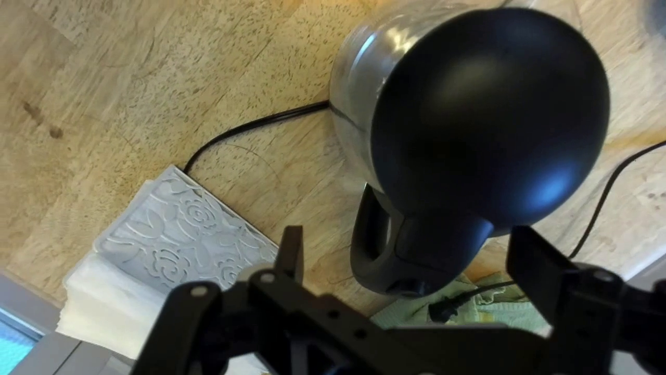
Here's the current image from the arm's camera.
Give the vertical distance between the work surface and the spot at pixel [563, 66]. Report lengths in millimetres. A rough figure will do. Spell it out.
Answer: two hundred five millimetres
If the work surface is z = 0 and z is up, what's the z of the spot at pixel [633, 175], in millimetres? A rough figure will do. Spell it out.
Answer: zero millimetres
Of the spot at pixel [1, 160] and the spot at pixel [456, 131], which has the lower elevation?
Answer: the spot at pixel [1, 160]
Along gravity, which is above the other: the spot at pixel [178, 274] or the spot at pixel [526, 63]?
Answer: the spot at pixel [526, 63]
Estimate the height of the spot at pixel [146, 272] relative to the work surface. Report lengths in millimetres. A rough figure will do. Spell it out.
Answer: one hundred fifty millimetres
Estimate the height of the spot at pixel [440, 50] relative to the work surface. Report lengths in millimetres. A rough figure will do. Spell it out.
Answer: two hundred millimetres
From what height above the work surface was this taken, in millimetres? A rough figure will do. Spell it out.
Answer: three hundred seventy-eight millimetres
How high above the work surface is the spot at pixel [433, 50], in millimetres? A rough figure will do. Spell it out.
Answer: two hundred millimetres
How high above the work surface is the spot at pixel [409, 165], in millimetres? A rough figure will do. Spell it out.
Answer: two hundred two millimetres
